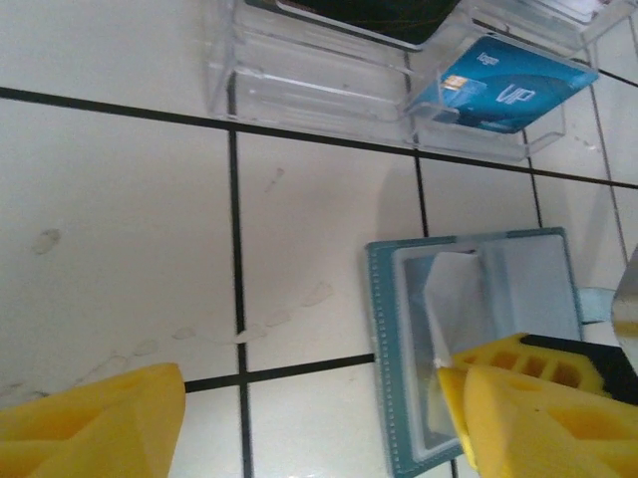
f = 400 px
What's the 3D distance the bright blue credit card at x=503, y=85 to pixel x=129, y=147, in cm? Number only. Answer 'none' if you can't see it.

17.6

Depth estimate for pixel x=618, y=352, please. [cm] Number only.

13.4

